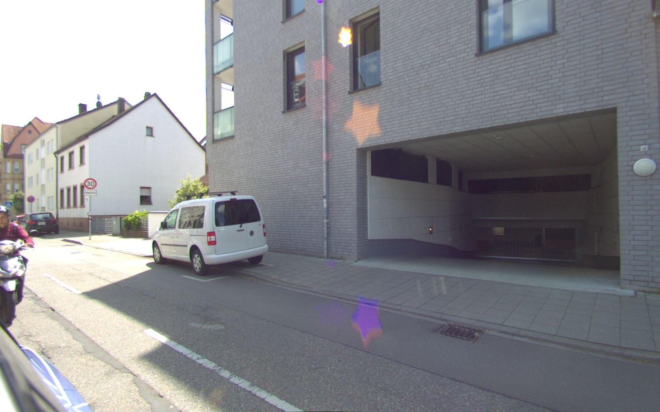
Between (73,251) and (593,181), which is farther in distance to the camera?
(593,181)

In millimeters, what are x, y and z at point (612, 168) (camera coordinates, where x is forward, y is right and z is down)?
(12665, 10613, -1296)

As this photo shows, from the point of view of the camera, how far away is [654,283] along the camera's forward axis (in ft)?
17.9

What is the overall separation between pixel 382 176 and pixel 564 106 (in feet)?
15.9

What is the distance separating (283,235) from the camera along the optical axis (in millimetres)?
11077

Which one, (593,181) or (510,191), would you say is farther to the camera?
(510,191)

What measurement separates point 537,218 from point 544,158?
6.47 meters

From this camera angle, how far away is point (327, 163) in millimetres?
9768

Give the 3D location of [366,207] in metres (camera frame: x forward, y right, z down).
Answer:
(9.54, 1.16, 0.08)

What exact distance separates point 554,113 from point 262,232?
21.8ft

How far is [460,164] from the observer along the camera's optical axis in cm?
1564

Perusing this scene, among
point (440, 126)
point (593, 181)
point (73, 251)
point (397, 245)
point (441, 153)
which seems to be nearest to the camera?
point (440, 126)

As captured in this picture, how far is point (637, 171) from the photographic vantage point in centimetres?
556

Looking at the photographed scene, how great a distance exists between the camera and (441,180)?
45.3 feet

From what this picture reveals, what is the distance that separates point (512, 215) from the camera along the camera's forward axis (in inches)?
790

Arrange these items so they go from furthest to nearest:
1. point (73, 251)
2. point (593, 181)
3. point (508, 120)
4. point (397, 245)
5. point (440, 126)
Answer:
point (593, 181), point (73, 251), point (397, 245), point (440, 126), point (508, 120)

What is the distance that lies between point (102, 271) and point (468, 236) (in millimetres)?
17058

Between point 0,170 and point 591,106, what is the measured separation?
289 ft

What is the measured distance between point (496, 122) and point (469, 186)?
534 inches

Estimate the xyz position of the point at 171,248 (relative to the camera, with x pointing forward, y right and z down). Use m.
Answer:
(9.15, -4.11, 1.13)

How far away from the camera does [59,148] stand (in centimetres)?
3216

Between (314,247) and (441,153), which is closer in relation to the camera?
(314,247)

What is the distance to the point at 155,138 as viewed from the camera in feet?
96.5
